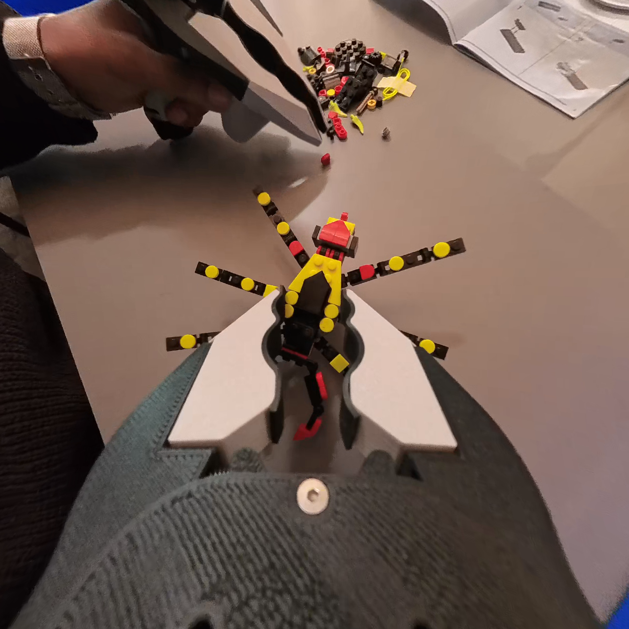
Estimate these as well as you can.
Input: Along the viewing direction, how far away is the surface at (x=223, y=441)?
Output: 6.3 centimeters.
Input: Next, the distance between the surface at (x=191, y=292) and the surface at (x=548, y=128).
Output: 32.1 centimeters.
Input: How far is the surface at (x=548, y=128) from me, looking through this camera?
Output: 21.9 centimeters.
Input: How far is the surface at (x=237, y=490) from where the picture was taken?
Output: 5.1 centimeters.
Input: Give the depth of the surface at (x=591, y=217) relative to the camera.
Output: 19.2 centimeters.
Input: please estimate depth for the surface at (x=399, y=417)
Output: 6.9 centimeters.
